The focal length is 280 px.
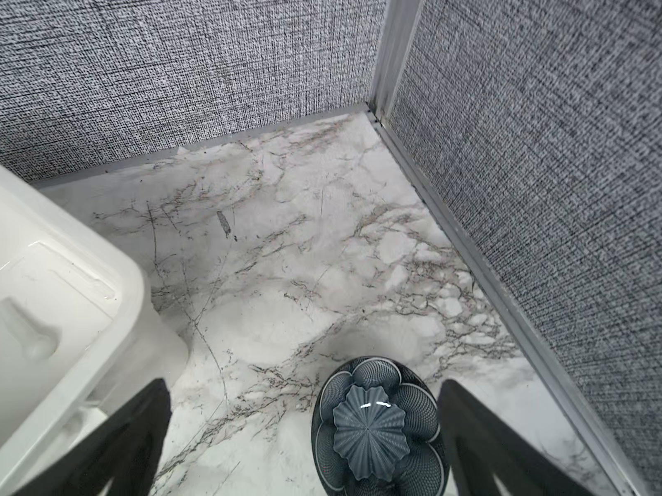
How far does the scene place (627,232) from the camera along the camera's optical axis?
289 millimetres

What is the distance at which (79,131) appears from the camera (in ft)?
1.250

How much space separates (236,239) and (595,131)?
0.398m

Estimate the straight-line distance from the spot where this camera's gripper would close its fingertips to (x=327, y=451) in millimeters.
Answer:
191

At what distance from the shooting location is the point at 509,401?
1.050ft

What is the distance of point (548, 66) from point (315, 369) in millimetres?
382

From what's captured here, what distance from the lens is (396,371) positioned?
0.269 meters

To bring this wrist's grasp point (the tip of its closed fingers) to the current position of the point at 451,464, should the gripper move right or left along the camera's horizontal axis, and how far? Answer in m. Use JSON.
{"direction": "right", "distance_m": 0.049}

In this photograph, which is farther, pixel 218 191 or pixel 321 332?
pixel 218 191

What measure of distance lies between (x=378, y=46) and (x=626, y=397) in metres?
0.550

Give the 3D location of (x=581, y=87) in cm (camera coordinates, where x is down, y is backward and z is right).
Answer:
(-14.3, -28.4, 23.6)

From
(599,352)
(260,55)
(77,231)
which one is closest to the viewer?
(77,231)

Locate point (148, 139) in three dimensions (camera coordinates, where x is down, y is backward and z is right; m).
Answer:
(-0.169, -0.430, -0.305)

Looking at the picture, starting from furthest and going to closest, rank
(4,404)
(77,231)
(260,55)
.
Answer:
(260,55) → (4,404) → (77,231)

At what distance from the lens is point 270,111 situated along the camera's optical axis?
1.600 feet

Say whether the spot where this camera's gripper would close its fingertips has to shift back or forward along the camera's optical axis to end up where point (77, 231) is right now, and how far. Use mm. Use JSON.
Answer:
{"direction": "forward", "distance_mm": 76}

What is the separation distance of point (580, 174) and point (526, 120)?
0.257 feet

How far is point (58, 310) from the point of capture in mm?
304

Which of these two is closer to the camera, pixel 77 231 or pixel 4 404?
pixel 77 231

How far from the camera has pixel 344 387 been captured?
0.897 feet

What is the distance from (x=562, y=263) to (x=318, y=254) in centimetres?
28.6

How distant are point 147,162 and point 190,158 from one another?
0.077 metres

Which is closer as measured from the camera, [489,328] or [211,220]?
[489,328]

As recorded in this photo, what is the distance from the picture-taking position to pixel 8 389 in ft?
0.869

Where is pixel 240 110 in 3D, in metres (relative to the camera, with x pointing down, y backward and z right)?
(-0.225, -0.463, -0.159)

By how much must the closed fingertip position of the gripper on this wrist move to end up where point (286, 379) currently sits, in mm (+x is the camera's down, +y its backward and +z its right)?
(86, -207, -39)

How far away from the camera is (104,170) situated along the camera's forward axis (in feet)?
1.339
